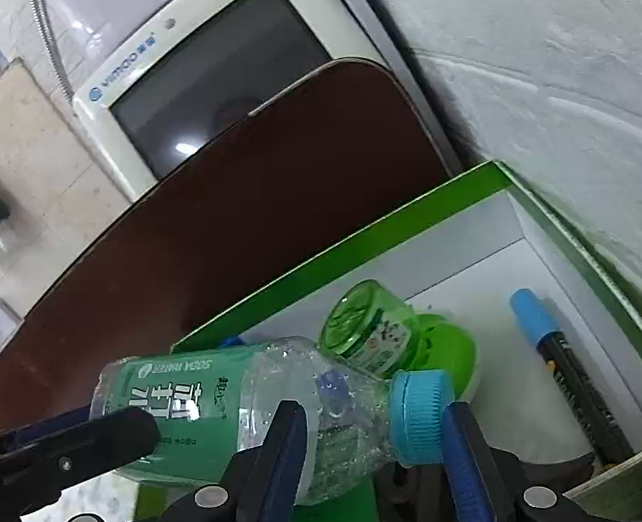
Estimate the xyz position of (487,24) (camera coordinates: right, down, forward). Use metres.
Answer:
(0.064, -0.097, 0.151)

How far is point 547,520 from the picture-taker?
59 millimetres

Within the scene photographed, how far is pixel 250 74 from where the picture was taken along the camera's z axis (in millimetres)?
301

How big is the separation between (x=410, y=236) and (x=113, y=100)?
25.3 cm

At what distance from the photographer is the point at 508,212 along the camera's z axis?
0.902ft

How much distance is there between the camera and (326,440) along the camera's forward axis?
121 mm

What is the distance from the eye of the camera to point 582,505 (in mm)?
102

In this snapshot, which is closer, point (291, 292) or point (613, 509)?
point (613, 509)

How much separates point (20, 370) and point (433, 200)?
0.41 meters

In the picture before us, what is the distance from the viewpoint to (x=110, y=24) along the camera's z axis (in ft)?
1.00

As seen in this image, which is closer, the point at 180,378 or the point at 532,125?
the point at 180,378

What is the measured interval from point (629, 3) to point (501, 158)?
18.5 cm

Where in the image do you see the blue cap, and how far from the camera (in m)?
(422, 416), 0.110 m

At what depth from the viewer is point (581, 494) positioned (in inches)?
3.86

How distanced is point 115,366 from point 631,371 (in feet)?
0.74

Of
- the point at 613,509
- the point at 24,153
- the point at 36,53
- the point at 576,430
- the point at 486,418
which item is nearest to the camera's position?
the point at 613,509

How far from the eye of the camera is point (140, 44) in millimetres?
294

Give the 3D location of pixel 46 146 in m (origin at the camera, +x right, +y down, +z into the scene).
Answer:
(-0.559, -0.240, 0.751)
